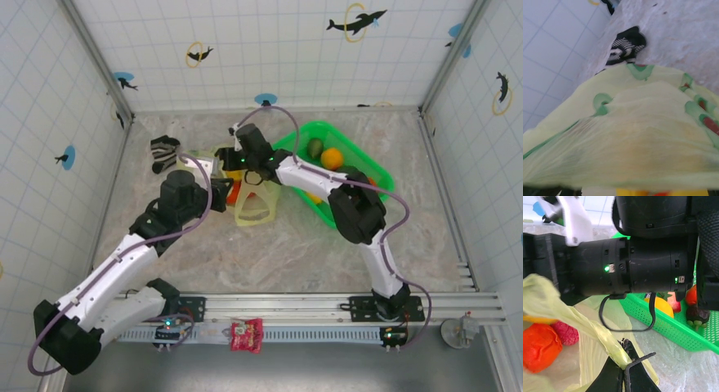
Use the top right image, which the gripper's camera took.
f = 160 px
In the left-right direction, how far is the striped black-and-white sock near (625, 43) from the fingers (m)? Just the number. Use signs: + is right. -0.043
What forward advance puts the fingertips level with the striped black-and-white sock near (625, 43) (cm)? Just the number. 32.0
